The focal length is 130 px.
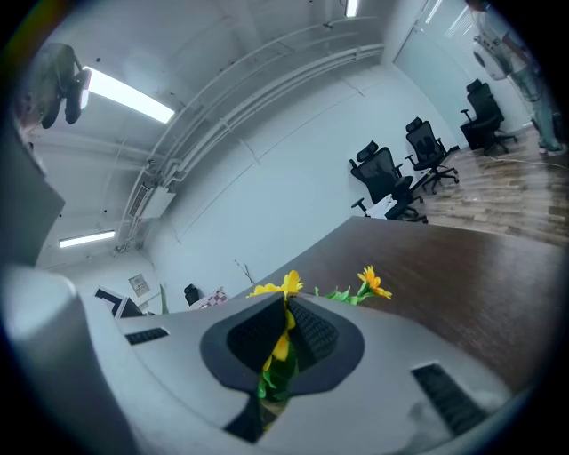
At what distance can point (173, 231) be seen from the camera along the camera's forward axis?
2635 millimetres

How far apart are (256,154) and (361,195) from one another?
1897 mm

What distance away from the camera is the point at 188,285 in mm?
2703

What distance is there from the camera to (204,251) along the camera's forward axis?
2.555 m

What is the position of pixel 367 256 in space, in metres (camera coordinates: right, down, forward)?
(0.216, 0.084, 0.317)

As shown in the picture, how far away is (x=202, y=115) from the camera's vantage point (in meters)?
1.631

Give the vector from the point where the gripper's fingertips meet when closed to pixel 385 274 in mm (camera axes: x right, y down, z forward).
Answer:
(208, 47, 118)

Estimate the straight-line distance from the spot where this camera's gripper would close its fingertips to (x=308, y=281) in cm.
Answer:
34.5

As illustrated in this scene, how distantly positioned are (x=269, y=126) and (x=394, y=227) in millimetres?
2516

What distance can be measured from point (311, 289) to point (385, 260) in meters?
0.212

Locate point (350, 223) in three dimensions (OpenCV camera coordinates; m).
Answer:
(0.313, -0.004, 0.608)

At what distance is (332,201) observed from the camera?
206.2cm

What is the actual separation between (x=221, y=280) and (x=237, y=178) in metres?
2.106

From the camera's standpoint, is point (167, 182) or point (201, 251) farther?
point (201, 251)

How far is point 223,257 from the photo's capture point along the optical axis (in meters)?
2.491

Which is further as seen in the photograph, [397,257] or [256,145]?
[256,145]

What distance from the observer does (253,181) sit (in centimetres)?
221.6

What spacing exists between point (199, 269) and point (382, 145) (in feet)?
14.350

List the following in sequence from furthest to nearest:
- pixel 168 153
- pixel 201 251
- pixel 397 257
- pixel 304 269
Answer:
pixel 201 251 > pixel 168 153 > pixel 304 269 > pixel 397 257

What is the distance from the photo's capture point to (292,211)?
86.03 inches

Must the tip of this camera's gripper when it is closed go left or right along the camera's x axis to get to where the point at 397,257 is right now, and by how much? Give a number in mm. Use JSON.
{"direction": "right", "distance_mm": 247}

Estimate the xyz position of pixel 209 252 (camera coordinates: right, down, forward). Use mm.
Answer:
(-1587, 591, 2535)

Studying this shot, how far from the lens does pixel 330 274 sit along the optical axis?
366 millimetres

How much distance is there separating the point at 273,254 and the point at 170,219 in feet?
8.641

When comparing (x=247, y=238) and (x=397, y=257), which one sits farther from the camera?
(x=247, y=238)

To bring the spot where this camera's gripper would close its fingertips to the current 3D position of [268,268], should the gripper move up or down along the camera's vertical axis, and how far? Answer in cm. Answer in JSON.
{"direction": "down", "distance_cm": 76.3}

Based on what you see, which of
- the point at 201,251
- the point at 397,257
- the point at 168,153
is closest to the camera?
the point at 397,257
